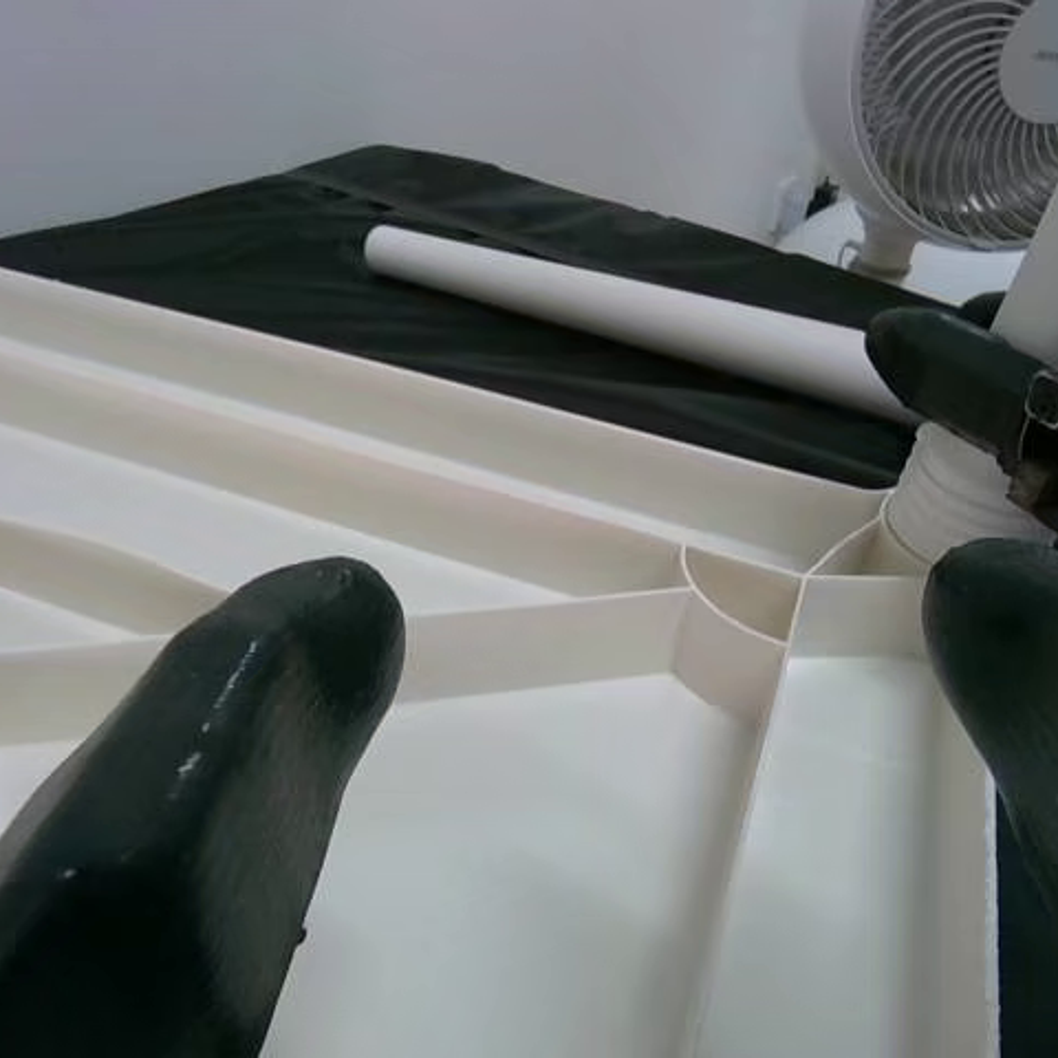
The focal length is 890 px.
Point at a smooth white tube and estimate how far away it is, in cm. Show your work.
Location: (816, 358)
Edges: (636, 344), (653, 285)
Span in the image = √((653 − 636)² + (344 − 285)²) = 61 px
Real span ≈ 2.9 cm
Distance = focal length × real span ÷ span in the image = 890 × 2.9 ÷ 61 = 42.3 cm
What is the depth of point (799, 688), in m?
0.243
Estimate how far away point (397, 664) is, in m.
0.101
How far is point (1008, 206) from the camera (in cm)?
61.7
